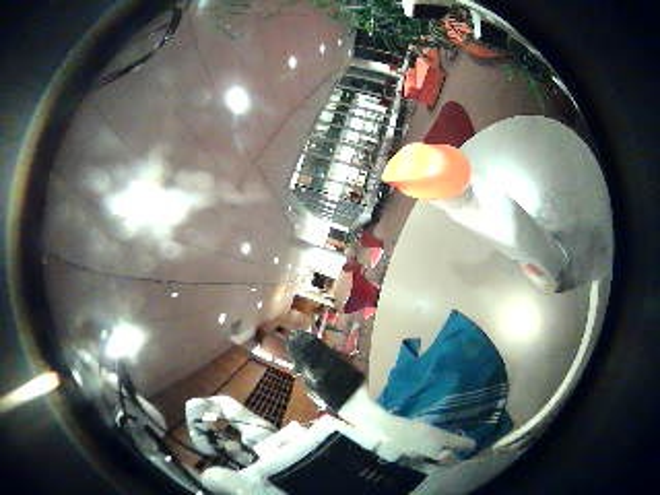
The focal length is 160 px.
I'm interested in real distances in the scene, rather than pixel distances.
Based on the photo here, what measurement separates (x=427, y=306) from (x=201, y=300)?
11.437ft

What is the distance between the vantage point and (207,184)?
2014 millimetres

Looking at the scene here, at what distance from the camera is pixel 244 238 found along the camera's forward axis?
10.786 ft

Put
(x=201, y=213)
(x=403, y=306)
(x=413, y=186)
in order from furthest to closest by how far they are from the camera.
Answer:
(x=201, y=213) → (x=403, y=306) → (x=413, y=186)

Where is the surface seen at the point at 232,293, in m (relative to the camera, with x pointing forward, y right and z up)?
(3.252, -2.298, -1.205)

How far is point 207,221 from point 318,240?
4384 mm

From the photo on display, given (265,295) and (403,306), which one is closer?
(403,306)

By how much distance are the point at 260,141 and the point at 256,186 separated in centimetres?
99.7

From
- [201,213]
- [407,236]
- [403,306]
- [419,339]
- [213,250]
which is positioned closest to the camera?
[419,339]

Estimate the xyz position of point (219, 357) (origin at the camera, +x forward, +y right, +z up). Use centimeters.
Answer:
(291.8, -283.7, -298.0)

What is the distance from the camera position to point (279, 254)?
5053 mm

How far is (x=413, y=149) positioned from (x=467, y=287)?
342 millimetres

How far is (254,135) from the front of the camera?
2563mm

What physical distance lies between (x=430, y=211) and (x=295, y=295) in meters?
6.451

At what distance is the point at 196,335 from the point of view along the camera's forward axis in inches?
88.89

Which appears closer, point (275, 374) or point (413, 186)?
point (413, 186)

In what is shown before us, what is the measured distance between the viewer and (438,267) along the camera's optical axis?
1.296 feet

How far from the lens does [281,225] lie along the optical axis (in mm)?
4706

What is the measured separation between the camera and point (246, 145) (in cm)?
249.0

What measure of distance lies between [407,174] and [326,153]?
19.273 ft

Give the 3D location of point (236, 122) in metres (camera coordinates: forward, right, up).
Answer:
(2.037, -1.624, 2.107)

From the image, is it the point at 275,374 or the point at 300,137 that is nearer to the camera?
the point at 275,374

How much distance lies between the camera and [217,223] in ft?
8.078
